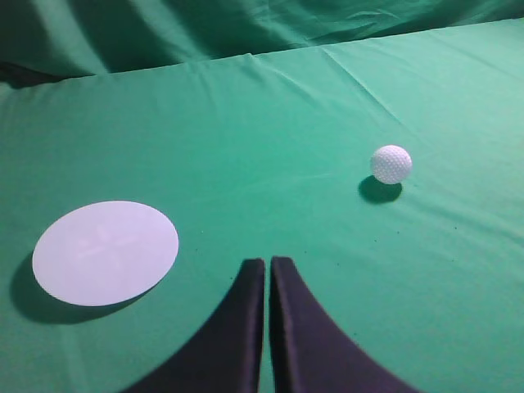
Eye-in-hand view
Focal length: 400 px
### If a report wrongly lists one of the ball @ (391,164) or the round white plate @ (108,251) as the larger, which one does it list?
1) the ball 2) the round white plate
1

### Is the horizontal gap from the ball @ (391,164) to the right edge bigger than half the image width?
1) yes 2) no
2

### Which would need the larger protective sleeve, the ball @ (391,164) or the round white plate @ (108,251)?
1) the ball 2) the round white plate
2

